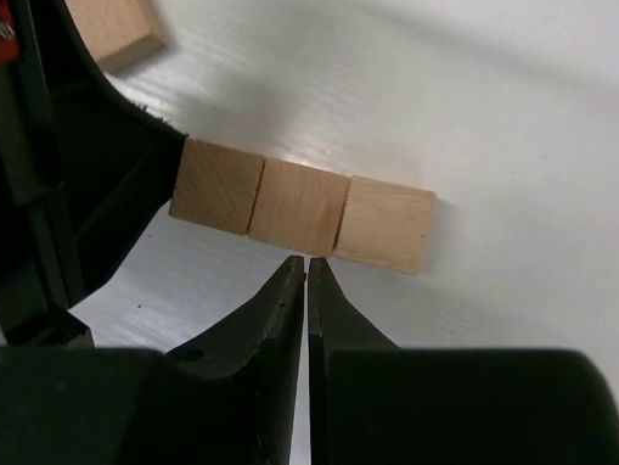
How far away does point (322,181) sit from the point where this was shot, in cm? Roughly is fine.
around 16 centimetres

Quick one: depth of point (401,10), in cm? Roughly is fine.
around 19 centimetres

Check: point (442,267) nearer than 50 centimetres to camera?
yes

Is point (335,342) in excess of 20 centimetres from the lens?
no

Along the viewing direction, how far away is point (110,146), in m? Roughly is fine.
around 0.14 metres

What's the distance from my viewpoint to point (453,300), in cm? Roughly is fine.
around 19 centimetres

